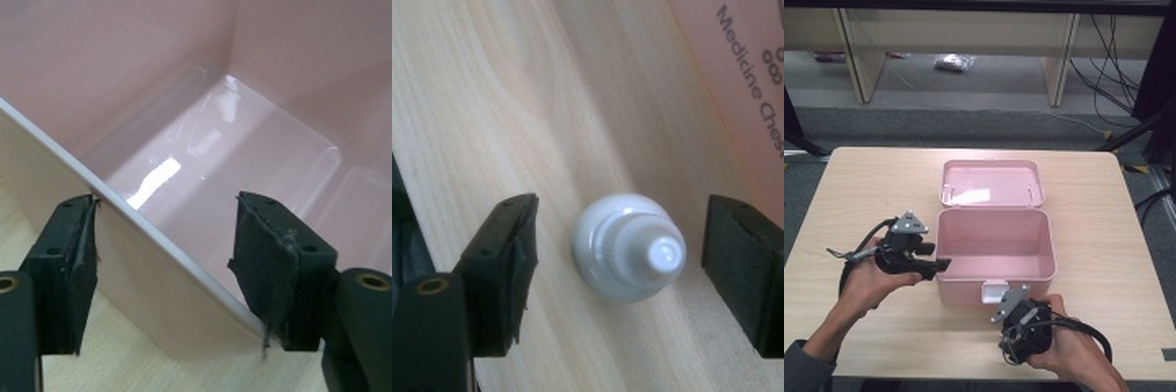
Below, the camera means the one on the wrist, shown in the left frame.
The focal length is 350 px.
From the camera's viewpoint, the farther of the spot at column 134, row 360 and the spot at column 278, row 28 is the spot at column 278, row 28.
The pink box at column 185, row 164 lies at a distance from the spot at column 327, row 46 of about 0.124 m.
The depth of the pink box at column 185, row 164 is 0.258 m.
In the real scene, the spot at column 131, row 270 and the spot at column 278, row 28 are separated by 0.222 m, point to point.
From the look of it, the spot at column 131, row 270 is 0.121 m from the camera.
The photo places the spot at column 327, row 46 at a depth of 0.256 m.
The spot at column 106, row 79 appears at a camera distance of 0.220 m.
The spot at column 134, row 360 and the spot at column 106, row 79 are 0.168 m apart.
